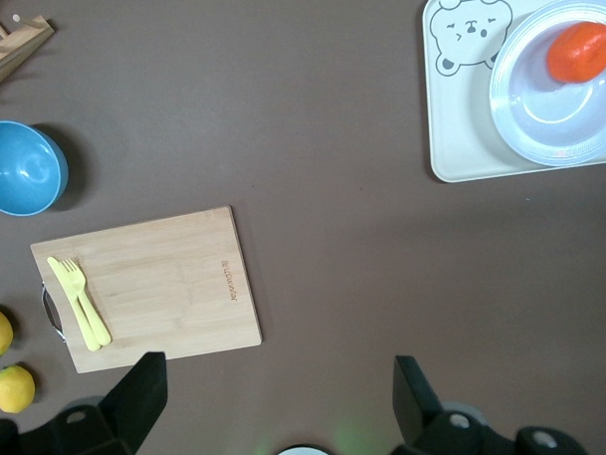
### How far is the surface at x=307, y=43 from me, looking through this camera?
55.4 cm.

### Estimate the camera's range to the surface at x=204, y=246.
61.1 cm.

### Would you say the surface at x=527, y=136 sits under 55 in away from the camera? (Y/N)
Y.

